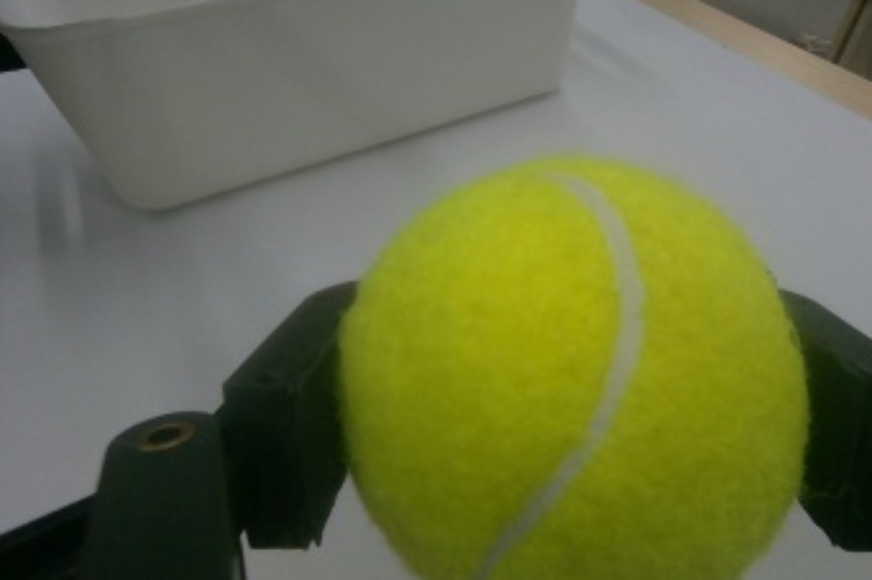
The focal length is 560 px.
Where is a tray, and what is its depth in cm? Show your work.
Position in the image: (295, 88)
Edge pixels: (44, 90), (551, 90)
Span in the image = 551 - 44 = 507 px
True span ≈ 25.5 cm
Distance from the camera = focal length × true span / span in the image = 560 × 25.5 / 507 = 28.2 cm
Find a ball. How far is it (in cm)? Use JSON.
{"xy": [576, 381], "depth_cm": 5.9}
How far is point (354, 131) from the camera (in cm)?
29.8
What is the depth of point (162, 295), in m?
0.241
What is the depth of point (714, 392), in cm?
6.1
